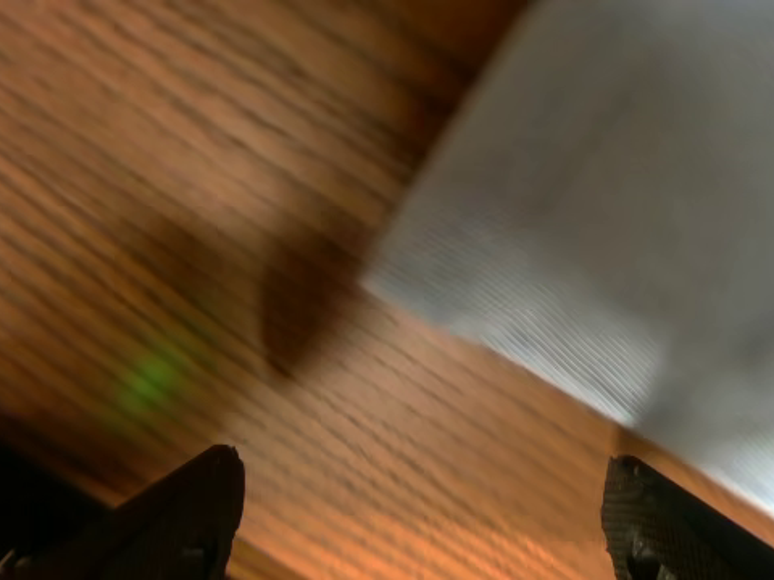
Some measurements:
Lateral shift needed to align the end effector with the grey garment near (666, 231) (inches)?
1.4 to the right
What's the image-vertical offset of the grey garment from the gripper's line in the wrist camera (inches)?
1.8 up
